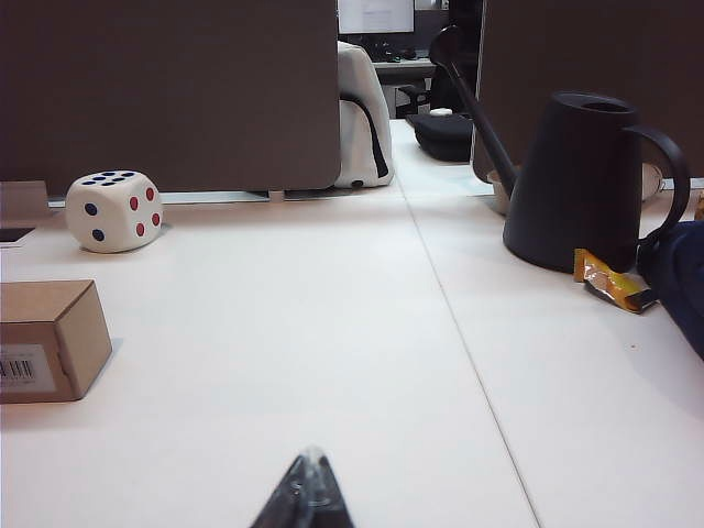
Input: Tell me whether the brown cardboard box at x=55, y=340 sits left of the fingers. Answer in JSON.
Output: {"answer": true}
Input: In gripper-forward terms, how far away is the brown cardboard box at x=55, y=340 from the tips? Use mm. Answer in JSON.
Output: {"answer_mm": 199}
